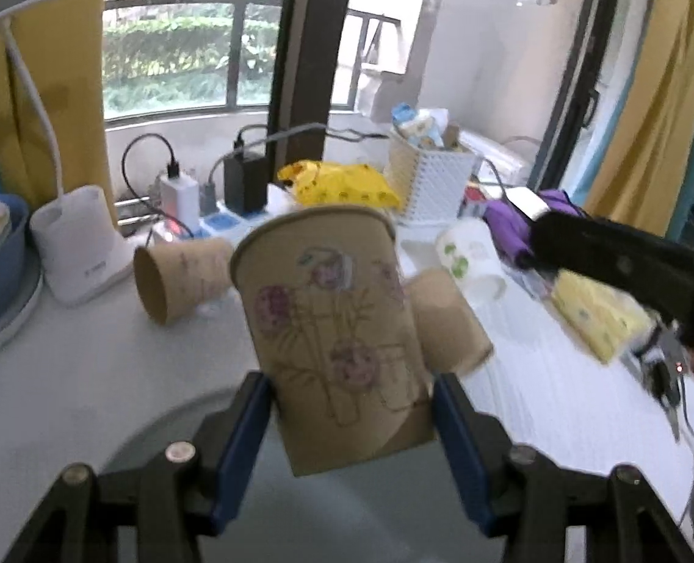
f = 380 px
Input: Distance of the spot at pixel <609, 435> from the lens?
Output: 27.1 centimeters
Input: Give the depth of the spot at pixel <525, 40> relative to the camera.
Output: 75.6 centimeters
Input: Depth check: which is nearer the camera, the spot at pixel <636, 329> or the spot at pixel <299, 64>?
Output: the spot at pixel <636, 329>
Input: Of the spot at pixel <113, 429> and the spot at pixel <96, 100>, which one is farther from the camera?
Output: the spot at pixel <96, 100>
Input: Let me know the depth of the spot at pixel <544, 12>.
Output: 70.6 centimeters
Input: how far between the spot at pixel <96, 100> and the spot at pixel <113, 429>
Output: 30.3 centimeters
